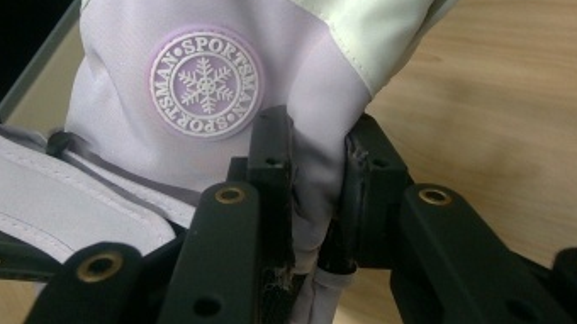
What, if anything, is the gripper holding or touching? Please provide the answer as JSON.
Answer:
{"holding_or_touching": "pale lavender fabric item"}
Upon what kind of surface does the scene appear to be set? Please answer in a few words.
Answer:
A light wood-grain surface
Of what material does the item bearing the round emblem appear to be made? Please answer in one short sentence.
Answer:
It appears to be made of fabric.
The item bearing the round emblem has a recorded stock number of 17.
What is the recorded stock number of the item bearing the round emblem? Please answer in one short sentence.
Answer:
The recorded stock number of the item is 17.
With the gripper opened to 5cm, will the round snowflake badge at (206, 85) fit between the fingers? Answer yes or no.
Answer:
Yes.
